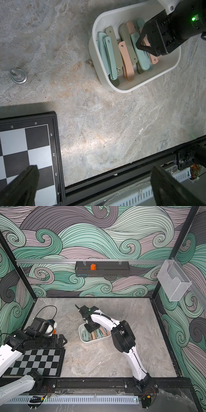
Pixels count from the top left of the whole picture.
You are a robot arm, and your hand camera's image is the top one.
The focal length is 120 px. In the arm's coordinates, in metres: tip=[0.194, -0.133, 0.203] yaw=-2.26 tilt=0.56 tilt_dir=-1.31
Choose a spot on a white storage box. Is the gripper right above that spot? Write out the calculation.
White storage box: at (135, 87)
Going straight down, the gripper lands at: (65, 125)
Gap right in the image: about 0.150 m
Gap up in the image: about 0.084 m
Image right, in the arm's axes = (cos(yaw), sin(yaw)) = (cos(-2.26), sin(-2.26)) = (-0.636, -0.772)
Image up, in the arm's axes = (-sin(yaw), cos(yaw)) = (0.772, -0.636)
Move = gap right * image right + gap up * image up = 0.150 * (-0.636, -0.772) + 0.084 * (0.772, -0.636) = (-0.031, -0.169) m
Goal = tip + move = (0.194, -0.133) + (-0.031, -0.169) = (0.163, -0.302) m
Distance to move = sqrt((-0.031)^2 + (-0.169)^2) = 0.172 m
Lined up (within 0.02 m)? 0.172 >= 0.02, so no
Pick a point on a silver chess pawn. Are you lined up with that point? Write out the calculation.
Silver chess pawn: at (17, 76)
Going straight down, the gripper lands at: (65, 125)
Gap right in the image: about -0.089 m
Gap up in the image: about 0.097 m
Image right, in the arm's axes = (cos(yaw), sin(yaw)) = (cos(-2.26), sin(-2.26)) = (-0.636, -0.772)
Image up, in the arm's axes = (-sin(yaw), cos(yaw)) = (0.772, -0.636)
Move = gap right * image right + gap up * image up = -0.089 * (-0.636, -0.772) + 0.097 * (0.772, -0.636) = (0.131, 0.007) m
Goal = tip + move = (0.194, -0.133) + (0.131, 0.007) = (0.325, -0.126) m
Distance to move = sqrt(0.131^2 + 0.007^2) = 0.131 m
Lined up (within 0.02 m)? 0.131 >= 0.02, so no
